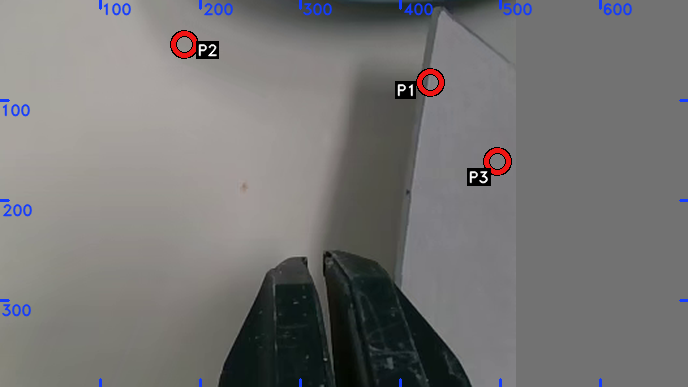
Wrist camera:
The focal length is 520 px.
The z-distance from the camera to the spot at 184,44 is 20.3 centimetres.
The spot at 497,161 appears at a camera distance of 12.4 centimetres.
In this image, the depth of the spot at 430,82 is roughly 12.0 centimetres.
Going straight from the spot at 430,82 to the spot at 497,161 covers 2.5 centimetres.
